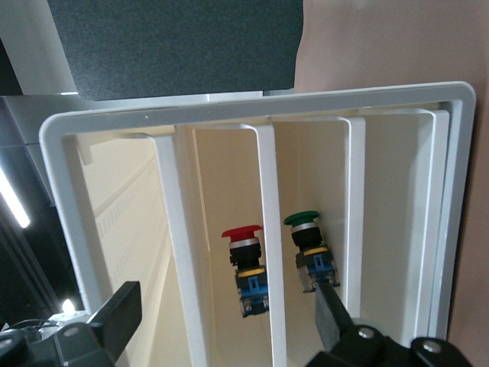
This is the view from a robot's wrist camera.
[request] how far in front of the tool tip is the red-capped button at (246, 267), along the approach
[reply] 4.2 inches
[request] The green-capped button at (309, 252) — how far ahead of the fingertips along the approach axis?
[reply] 4.8 inches
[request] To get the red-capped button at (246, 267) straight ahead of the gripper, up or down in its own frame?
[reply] down
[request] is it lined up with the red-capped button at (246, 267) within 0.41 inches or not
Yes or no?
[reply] no
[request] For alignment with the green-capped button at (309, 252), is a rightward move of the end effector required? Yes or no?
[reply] yes
